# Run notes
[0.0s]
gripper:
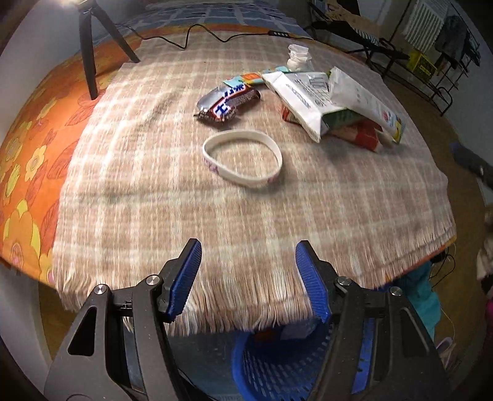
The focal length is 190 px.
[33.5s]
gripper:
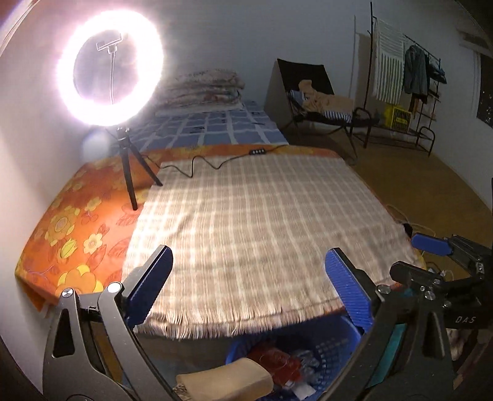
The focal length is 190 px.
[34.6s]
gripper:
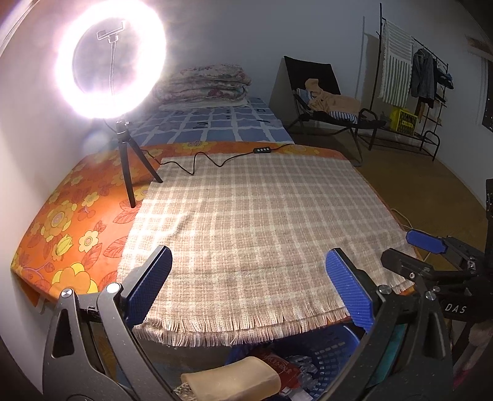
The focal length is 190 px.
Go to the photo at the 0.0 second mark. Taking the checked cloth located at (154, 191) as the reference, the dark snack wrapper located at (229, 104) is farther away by 3.8 cm.
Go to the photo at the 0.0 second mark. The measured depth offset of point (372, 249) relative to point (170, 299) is 9.5 cm.
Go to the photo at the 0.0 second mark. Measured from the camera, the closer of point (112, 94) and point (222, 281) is point (222, 281).
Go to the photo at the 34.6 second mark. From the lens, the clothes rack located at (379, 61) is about 114.9 cm away.
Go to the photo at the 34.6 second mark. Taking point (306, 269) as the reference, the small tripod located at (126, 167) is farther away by 6.9 cm.
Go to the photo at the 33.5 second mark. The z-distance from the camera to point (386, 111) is 153.2 cm.
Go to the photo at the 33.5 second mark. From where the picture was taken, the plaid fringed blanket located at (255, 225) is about 39.1 cm away.
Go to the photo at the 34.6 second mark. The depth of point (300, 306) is 25.0 cm.
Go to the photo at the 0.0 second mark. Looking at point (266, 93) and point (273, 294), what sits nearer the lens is point (273, 294).
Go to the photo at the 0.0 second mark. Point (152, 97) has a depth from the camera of 19.9 cm.
